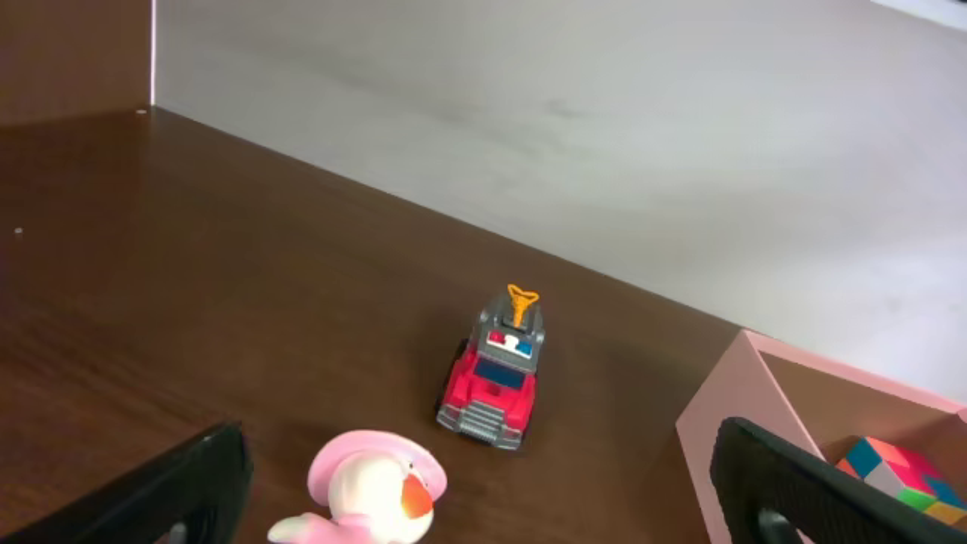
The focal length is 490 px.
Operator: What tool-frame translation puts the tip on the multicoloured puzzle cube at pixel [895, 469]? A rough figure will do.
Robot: 30 cm to the right; 21 cm down; 19 cm forward.
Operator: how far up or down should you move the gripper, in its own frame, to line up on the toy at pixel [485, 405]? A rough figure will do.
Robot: 14 cm down.
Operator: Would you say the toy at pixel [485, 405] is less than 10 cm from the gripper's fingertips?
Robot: No.
